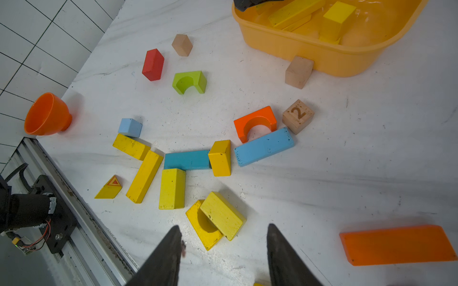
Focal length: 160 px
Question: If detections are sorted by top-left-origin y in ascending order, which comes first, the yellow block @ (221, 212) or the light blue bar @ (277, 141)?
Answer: the light blue bar

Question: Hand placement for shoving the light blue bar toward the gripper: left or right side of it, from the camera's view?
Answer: right

